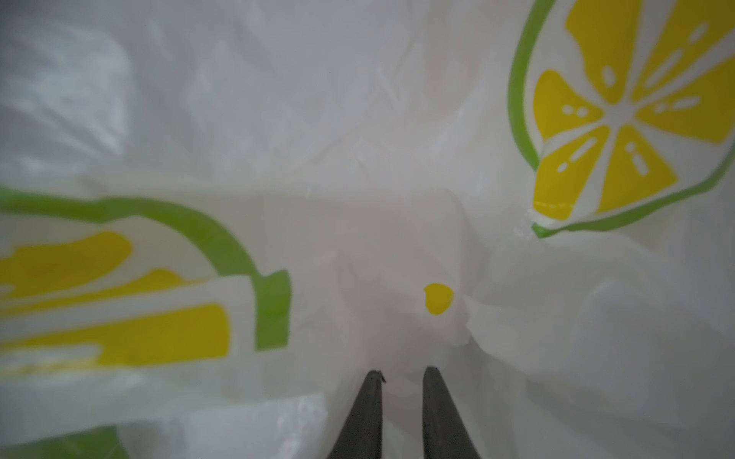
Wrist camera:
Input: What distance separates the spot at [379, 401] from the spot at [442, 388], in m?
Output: Approx. 0.019 metres.
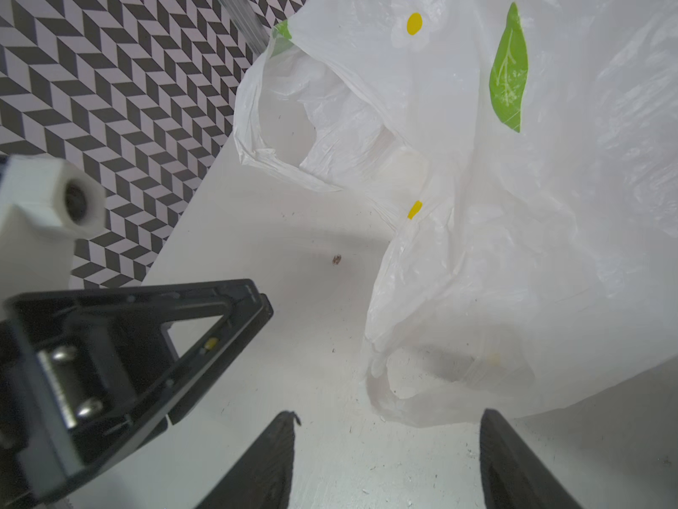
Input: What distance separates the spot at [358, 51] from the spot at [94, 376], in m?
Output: Approx. 0.204 metres.
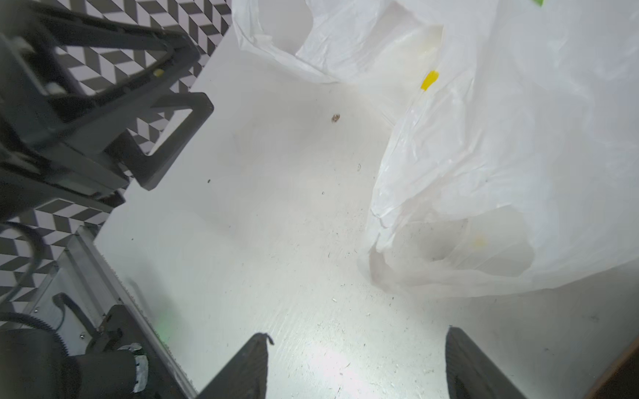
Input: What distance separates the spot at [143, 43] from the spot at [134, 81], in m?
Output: Approx. 0.025 metres.
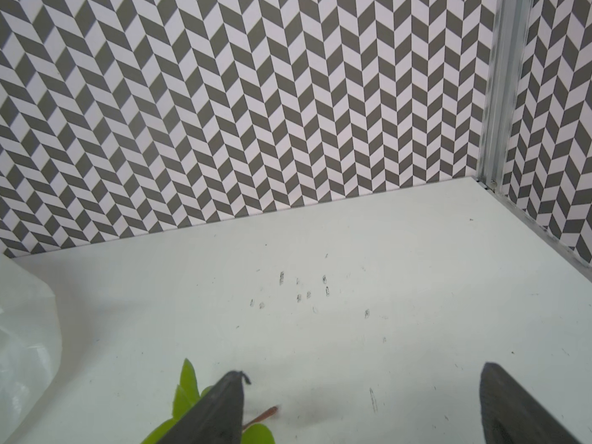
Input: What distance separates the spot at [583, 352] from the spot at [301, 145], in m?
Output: Approx. 0.395 metres.
